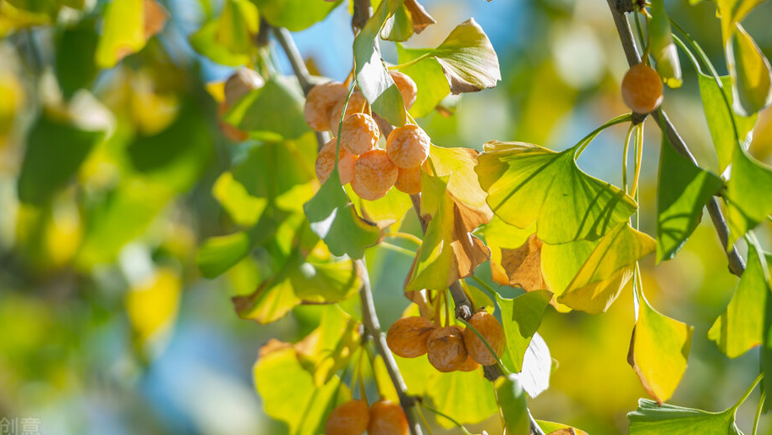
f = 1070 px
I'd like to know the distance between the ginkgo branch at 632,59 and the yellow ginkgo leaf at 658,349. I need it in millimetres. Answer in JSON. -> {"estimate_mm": 117}
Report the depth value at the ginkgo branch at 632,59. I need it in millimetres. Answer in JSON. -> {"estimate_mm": 387}
